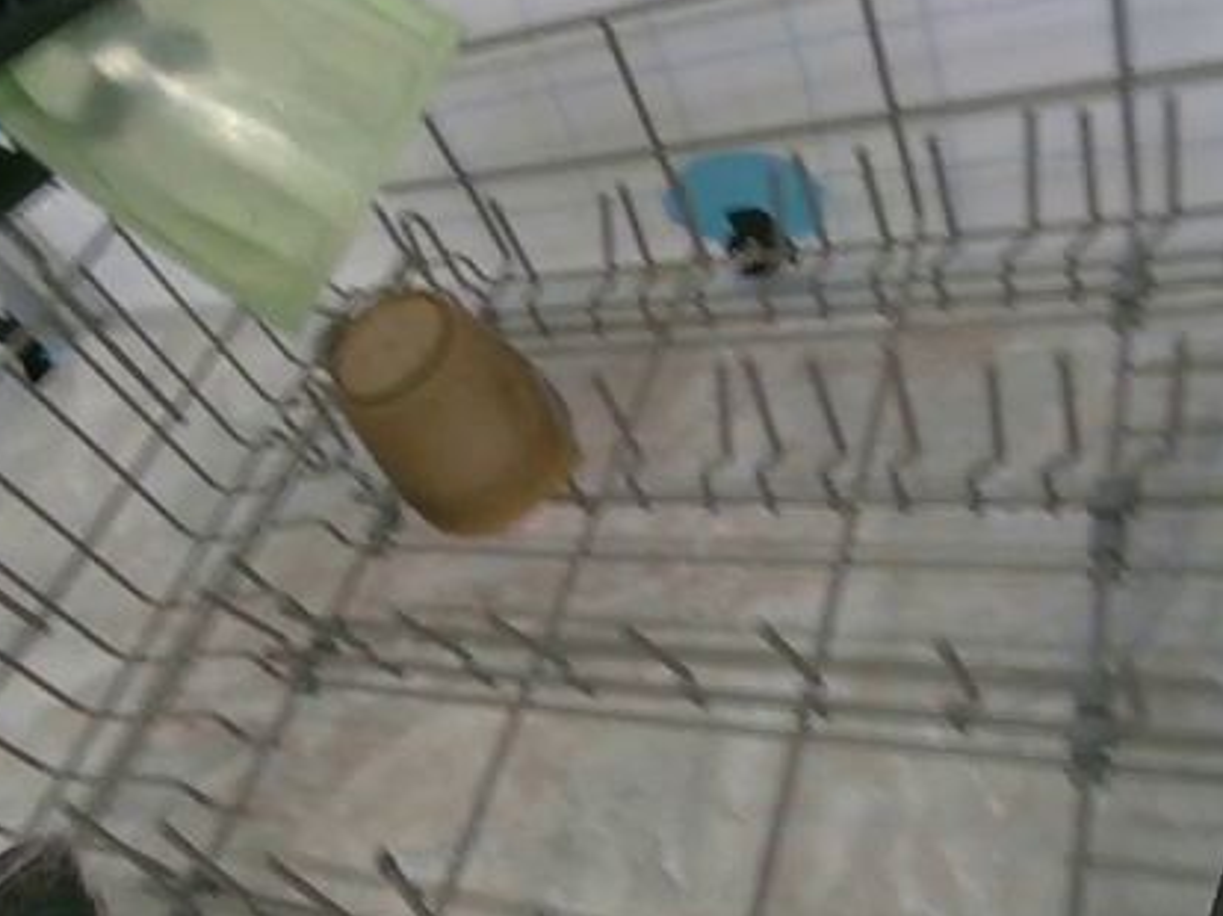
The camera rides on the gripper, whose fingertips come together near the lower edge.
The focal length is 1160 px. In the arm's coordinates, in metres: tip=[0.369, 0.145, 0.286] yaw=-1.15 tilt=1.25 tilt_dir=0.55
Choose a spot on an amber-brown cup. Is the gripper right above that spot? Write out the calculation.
Amber-brown cup: pixel (459, 421)
Where the gripper would land: below the image
Gap right in the image: about -0.126 m
Gap up in the image: about 0.254 m
Image right, in the arm's axes = (cos(yaw), sin(yaw)) = (cos(-1.15), sin(-1.15)) = (0.408, -0.913)
Image up, in the arm's axes = (-sin(yaw), cos(yaw)) = (0.913, 0.408)
Move = gap right * image right + gap up * image up = -0.126 * (0.408, -0.913) + 0.254 * (0.913, 0.408) = (0.180, 0.219) m
New position = tip + move = (0.369, 0.145) + (0.180, 0.219) = (0.549, 0.364) m
Length of the move = sqrt(0.180^2 + 0.219^2) = 0.283 m
Lined up (within 0.02 m)? 0.283 >= 0.02, so no
